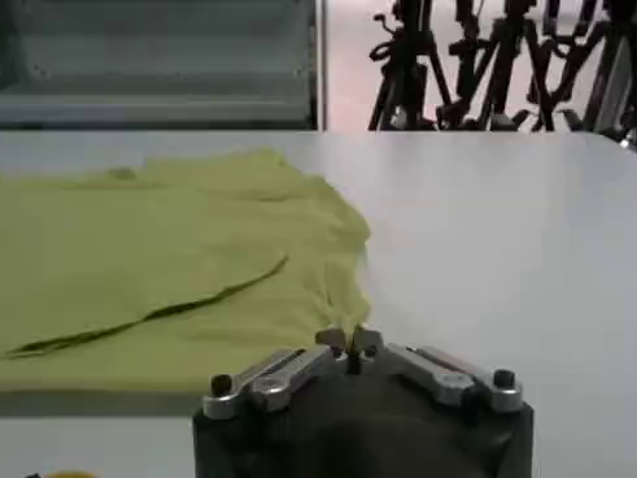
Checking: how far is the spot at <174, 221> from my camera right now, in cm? 35.1
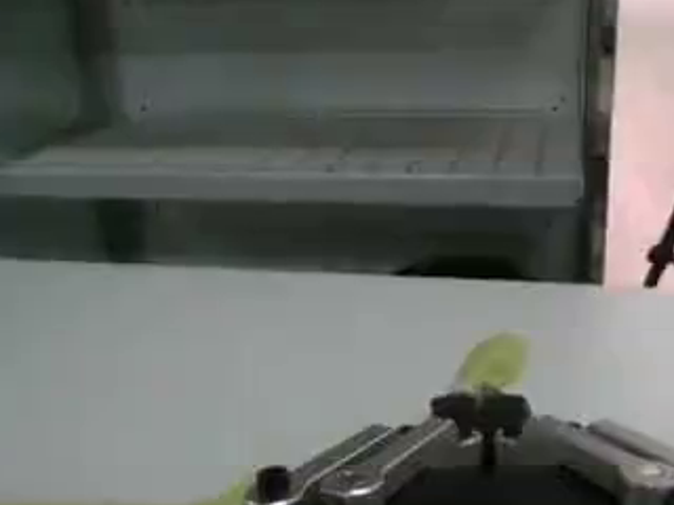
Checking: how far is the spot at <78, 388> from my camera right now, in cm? 40.5
